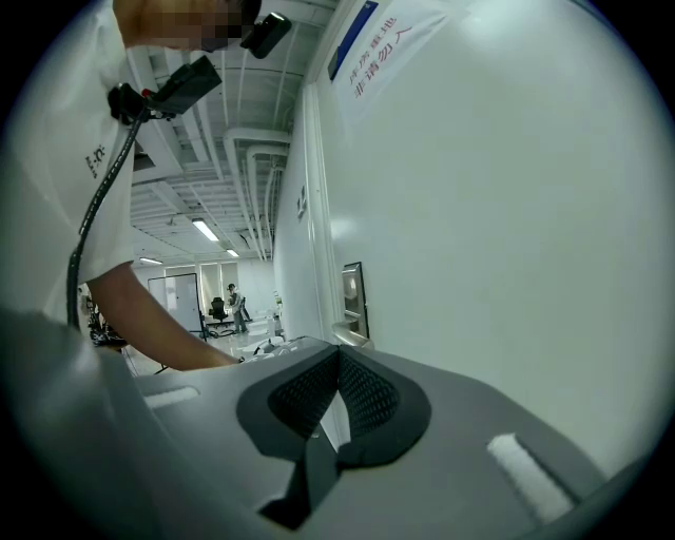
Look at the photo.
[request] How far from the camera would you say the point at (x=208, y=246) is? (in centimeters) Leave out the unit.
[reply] 321.1
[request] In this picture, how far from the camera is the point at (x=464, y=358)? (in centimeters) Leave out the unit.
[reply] 12.3
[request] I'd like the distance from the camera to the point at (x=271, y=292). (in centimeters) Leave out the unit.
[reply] 372.0
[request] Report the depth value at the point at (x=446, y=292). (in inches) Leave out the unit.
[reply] 5.8
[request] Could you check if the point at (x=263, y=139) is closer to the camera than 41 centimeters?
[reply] no
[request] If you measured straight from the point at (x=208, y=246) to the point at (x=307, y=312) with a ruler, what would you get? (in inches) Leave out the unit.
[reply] 155.4
